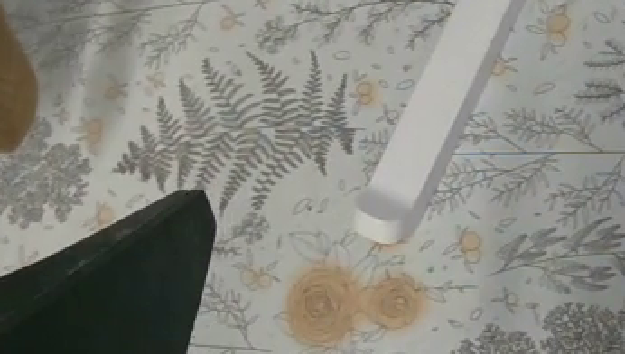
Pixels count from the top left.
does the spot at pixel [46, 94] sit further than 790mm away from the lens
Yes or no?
No.

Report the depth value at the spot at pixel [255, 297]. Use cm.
The depth is 45.7cm.

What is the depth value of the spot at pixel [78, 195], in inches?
About 20.4in.

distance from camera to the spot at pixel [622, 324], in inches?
14.8in, roughly.

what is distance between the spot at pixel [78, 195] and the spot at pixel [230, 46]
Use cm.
The distance is about 13.3cm.

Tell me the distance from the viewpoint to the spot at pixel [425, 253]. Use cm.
The spot at pixel [425, 253] sits about 42.3cm away.

